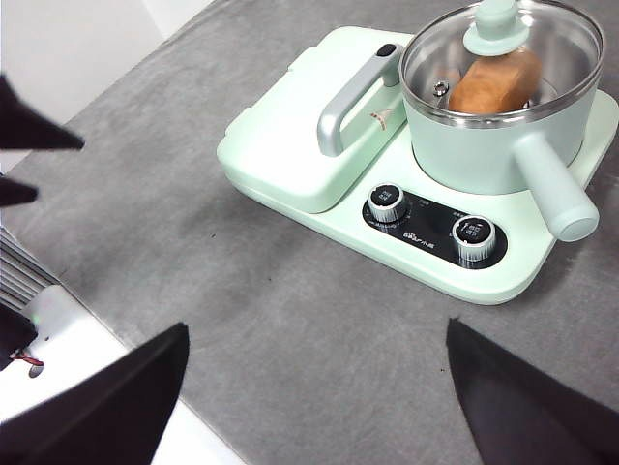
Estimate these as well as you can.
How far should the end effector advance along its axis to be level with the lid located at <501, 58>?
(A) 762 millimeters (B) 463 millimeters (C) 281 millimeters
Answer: (C)
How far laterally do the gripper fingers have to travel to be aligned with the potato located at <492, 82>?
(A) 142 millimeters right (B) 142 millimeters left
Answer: (A)
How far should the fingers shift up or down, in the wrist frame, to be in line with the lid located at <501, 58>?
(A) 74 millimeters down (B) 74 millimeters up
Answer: (B)
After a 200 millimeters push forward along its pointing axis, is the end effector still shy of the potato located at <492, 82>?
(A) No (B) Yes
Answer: (B)
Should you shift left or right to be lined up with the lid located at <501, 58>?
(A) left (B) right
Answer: (B)
